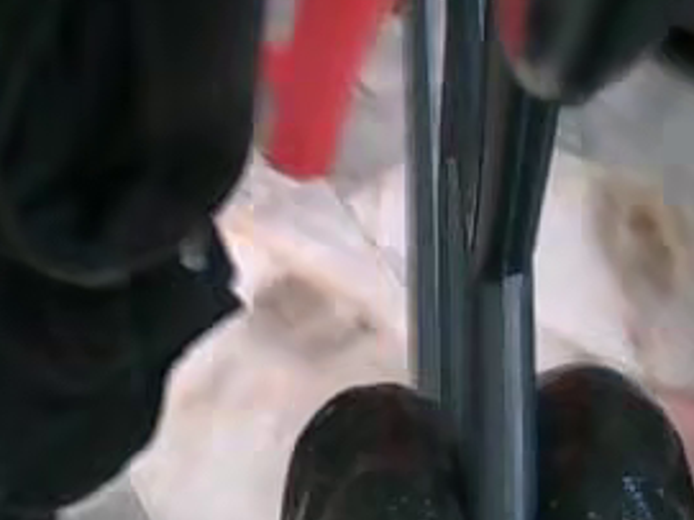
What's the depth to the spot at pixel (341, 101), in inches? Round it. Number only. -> 39
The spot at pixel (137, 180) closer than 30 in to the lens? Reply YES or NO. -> YES
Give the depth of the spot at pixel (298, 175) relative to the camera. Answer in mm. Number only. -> 1047
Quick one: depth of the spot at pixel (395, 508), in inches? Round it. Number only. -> 3
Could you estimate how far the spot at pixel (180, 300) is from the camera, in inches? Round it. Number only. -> 17
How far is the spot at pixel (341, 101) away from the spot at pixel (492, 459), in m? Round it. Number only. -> 0.93
